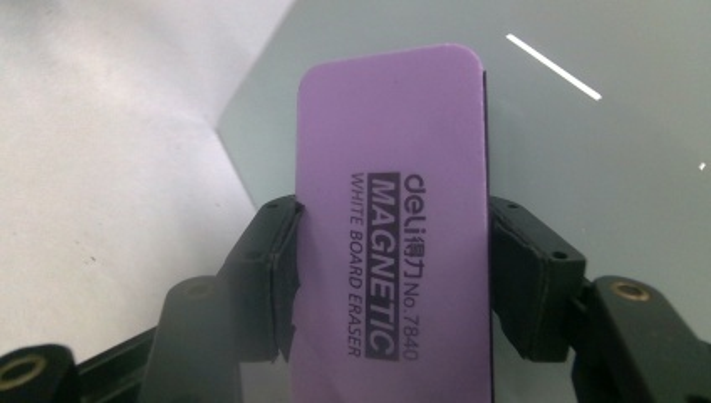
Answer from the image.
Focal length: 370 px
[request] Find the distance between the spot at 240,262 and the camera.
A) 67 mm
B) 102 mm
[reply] A
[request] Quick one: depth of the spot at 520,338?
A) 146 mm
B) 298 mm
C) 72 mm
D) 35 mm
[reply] C
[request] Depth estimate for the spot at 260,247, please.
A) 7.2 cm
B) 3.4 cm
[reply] A
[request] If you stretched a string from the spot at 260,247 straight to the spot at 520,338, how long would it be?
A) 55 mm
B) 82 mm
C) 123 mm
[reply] A
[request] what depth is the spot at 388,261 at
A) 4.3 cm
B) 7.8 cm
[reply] B
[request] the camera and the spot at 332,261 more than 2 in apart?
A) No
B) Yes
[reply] B
